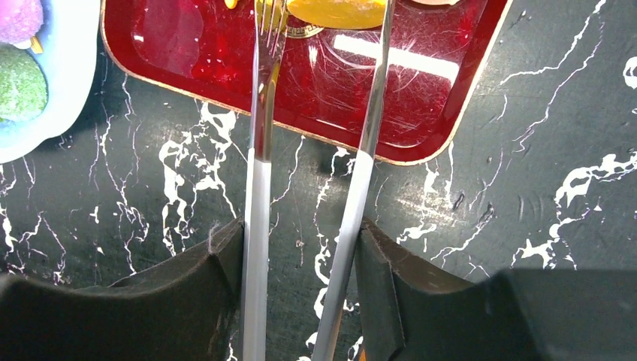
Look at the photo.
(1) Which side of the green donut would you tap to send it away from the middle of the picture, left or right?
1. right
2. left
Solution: 1
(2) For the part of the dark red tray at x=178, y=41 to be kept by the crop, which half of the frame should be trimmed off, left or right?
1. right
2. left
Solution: 1
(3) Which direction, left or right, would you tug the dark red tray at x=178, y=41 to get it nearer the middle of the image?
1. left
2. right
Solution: 2
